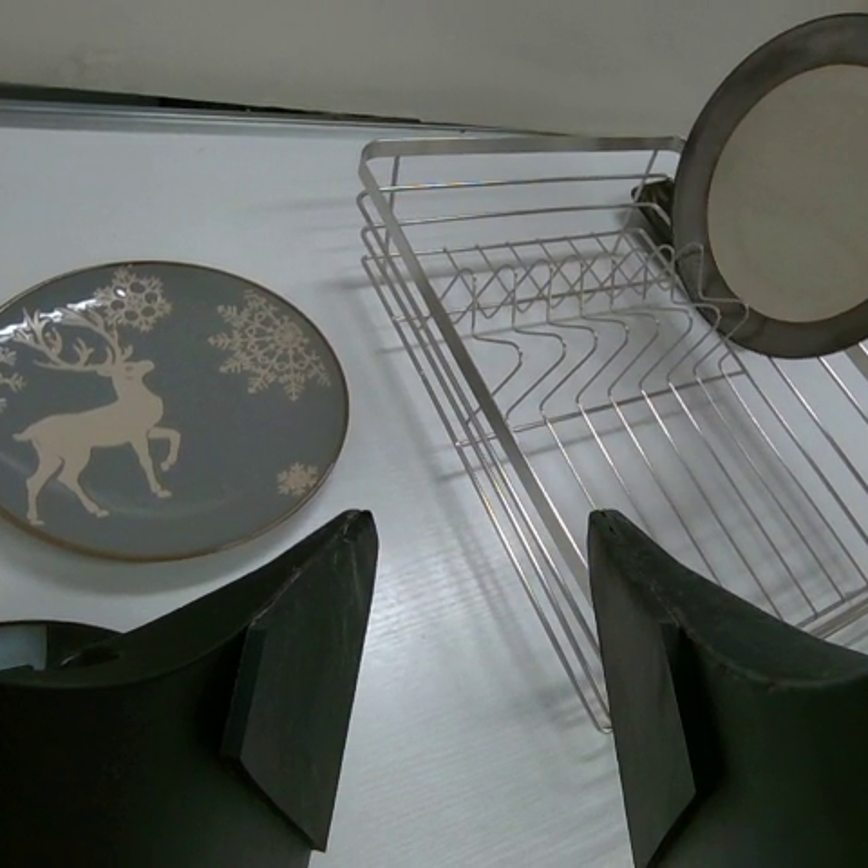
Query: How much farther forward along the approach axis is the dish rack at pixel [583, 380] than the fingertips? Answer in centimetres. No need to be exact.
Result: Approx. 31 cm.
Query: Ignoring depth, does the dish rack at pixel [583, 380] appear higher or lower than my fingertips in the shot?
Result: Higher.
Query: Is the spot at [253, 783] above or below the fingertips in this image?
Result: Below.
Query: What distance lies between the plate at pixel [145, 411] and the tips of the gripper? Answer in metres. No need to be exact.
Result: Approx. 0.34 m.
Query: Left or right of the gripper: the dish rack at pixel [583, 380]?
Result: Right.
